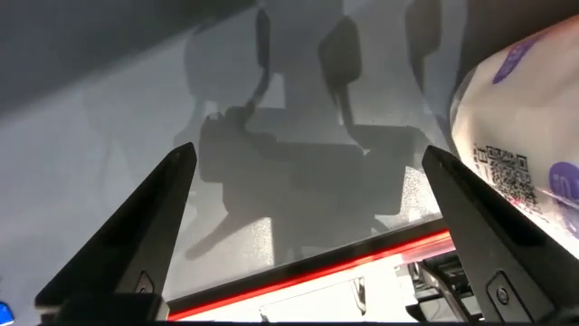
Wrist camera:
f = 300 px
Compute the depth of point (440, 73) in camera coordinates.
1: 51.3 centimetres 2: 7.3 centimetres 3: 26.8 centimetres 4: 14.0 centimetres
4
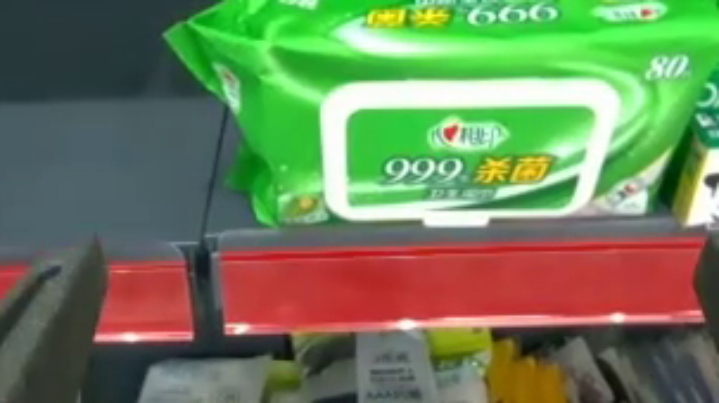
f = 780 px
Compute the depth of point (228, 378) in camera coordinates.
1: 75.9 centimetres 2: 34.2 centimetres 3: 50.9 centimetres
1
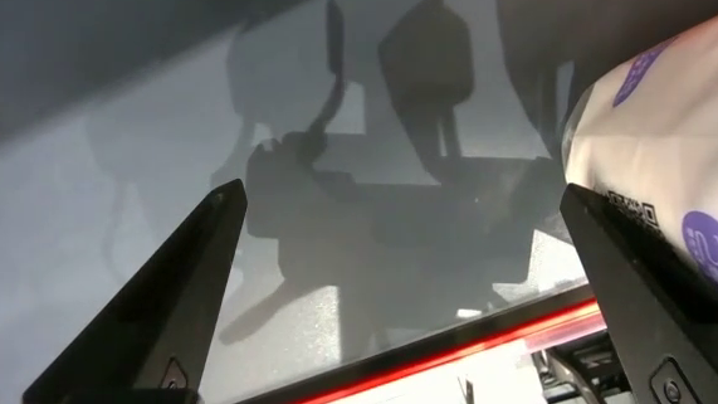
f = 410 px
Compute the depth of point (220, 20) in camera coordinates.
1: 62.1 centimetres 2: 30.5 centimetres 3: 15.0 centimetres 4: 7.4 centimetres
3
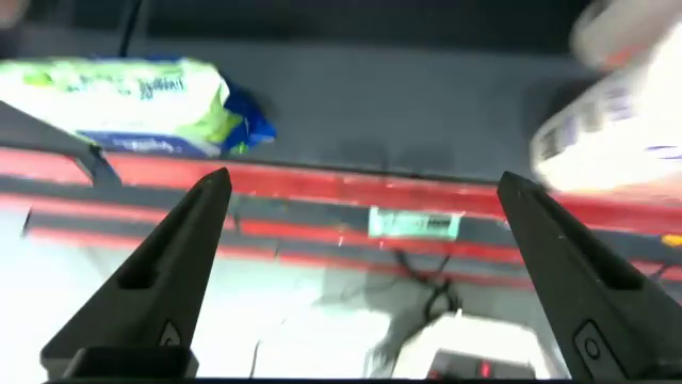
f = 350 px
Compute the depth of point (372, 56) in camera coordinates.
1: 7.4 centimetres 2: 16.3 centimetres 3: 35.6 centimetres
3
